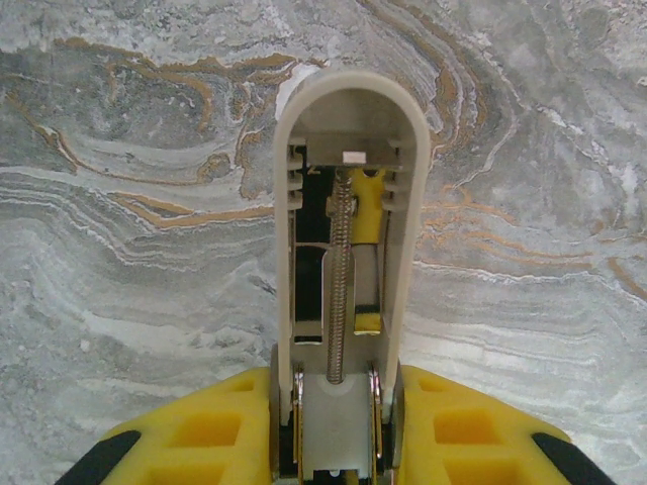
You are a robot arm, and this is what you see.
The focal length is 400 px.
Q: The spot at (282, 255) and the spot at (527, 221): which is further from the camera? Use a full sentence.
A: Looking at the spot at (282, 255) and the spot at (527, 221), the one further back is the spot at (527, 221).
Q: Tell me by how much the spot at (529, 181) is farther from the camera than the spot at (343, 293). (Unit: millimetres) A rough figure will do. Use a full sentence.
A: The front-to-back separation from the spot at (343, 293) back to the spot at (529, 181) is 46 mm.
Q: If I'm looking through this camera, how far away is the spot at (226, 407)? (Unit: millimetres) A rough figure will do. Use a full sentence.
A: The z-distance from the camera to the spot at (226, 407) is 71 mm.
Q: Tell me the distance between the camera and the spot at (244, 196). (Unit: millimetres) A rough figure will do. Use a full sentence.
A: Measured from the camera, the spot at (244, 196) is 109 mm away.
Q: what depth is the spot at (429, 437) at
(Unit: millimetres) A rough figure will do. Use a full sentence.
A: The camera is separated from the spot at (429, 437) by 62 mm.
